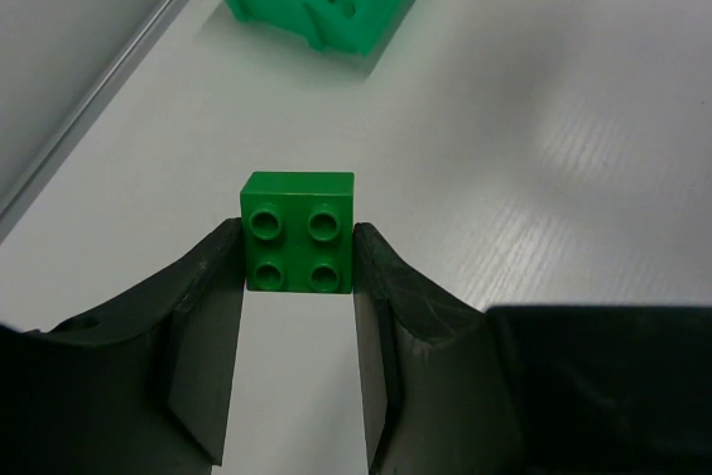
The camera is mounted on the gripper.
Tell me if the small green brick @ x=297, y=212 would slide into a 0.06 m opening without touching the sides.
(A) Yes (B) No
A
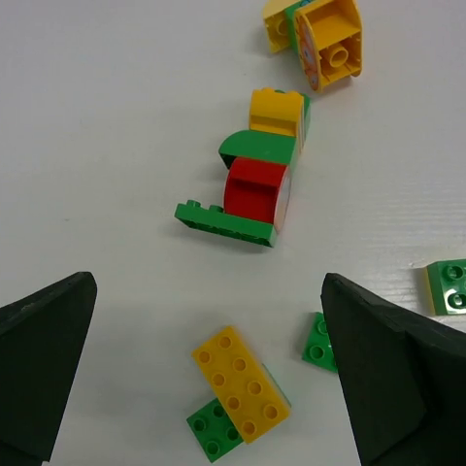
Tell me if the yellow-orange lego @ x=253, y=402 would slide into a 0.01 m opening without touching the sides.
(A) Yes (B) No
B
